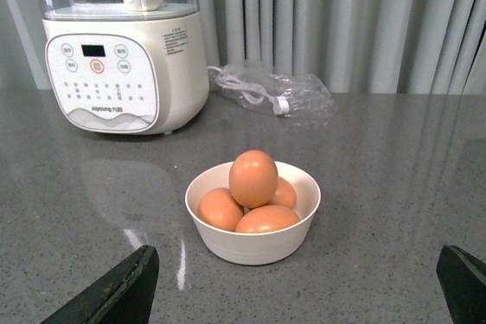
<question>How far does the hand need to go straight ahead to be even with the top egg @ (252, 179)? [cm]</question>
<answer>Estimated 16.8 cm.</answer>
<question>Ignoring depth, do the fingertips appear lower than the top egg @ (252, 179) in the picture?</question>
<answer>Yes.</answer>
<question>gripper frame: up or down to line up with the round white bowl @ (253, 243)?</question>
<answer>It's down in the gripper's frame.</answer>
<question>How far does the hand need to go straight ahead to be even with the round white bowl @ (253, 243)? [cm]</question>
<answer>Estimated 12.9 cm.</answer>
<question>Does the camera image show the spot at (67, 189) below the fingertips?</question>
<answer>No.</answer>
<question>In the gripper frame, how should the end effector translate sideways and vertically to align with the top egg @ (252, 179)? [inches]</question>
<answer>Shift 0.7 in to the left and 2.9 in down.</answer>
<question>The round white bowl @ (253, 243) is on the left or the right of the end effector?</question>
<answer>Pretty sure it's left.</answer>
